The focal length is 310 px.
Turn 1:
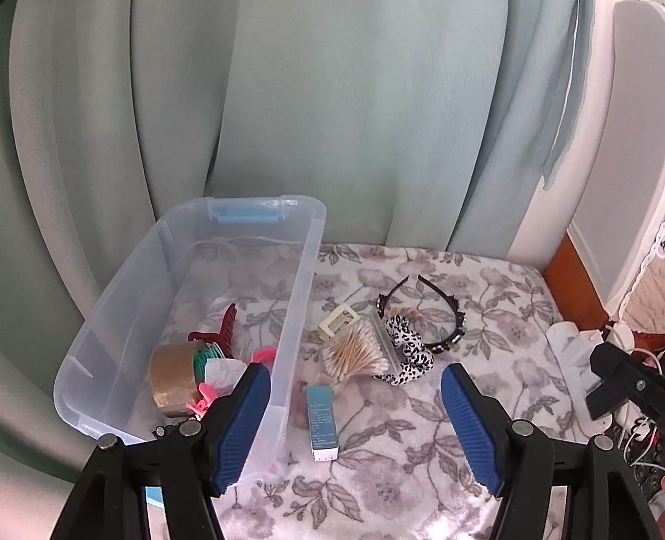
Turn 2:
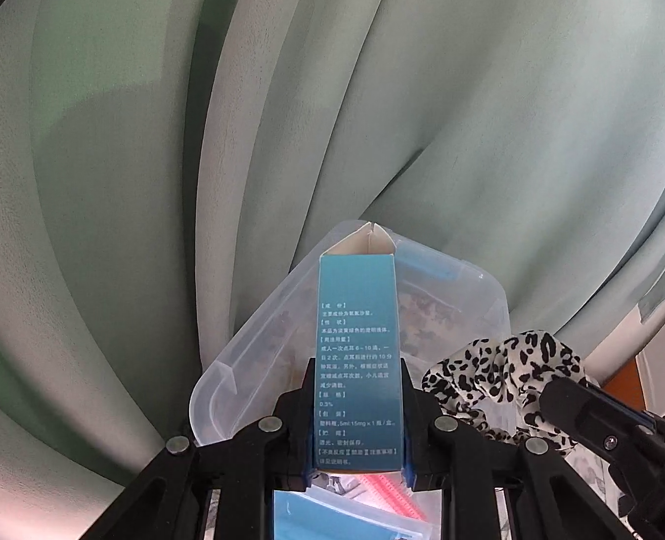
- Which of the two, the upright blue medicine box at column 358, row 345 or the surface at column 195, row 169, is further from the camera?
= surface at column 195, row 169
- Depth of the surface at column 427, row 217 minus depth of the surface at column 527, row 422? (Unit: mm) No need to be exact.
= 310
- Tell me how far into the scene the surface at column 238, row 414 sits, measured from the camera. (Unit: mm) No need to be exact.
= 200
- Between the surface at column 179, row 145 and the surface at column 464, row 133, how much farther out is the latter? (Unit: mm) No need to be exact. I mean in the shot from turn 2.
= 69
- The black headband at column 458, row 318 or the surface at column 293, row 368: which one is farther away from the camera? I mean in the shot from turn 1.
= black headband at column 458, row 318
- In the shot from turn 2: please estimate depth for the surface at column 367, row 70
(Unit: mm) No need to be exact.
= 288
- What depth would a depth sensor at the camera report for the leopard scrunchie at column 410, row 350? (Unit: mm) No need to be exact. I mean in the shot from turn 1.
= 325
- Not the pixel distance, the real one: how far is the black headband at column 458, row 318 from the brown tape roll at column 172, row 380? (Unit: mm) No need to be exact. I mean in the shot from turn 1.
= 377
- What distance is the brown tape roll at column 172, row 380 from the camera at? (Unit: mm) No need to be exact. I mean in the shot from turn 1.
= 263
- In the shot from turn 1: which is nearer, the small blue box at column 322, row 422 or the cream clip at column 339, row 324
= small blue box
